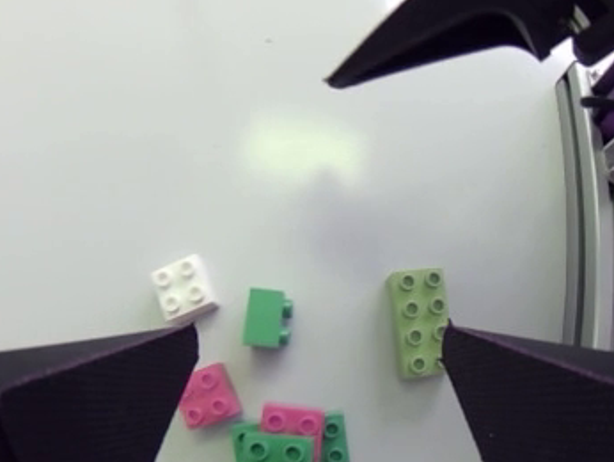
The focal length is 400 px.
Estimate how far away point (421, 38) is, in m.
0.113
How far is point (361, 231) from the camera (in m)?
0.260
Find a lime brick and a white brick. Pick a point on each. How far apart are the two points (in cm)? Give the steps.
Lime brick: pixel (419, 320), depth ≈ 22.3 cm
White brick: pixel (183, 286), depth ≈ 22.6 cm
Difference in the image plane ≈ 13.8 cm
Depth difference = 22.6 - 22.3 = 0.3 cm
Distance = √(difference in the image plane² + depth difference²) = √(13.8² + 0.3²) = 13.8 cm
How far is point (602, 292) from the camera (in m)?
0.209
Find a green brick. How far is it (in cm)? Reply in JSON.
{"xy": [279, 461], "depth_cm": 15.8}
